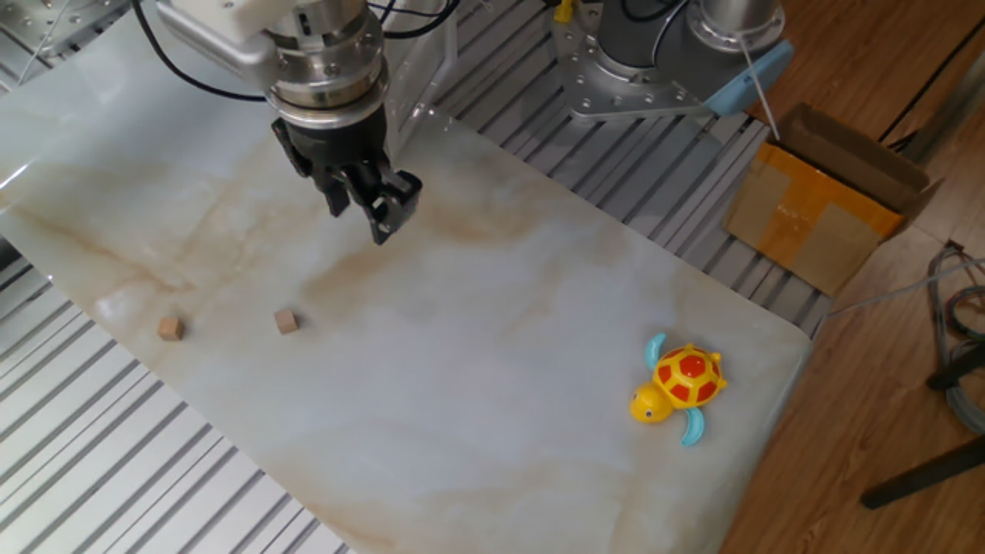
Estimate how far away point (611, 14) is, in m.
0.949
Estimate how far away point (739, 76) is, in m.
0.852
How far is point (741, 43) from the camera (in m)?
0.822
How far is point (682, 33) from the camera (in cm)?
88.5
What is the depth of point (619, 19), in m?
0.941
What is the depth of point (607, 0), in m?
0.952
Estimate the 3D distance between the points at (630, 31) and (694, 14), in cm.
11.0
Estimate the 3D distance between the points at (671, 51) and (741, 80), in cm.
10.1
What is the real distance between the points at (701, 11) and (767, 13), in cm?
7.7
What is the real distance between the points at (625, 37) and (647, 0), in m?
0.066
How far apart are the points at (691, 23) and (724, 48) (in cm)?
5.2
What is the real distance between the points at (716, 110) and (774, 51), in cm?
9.7
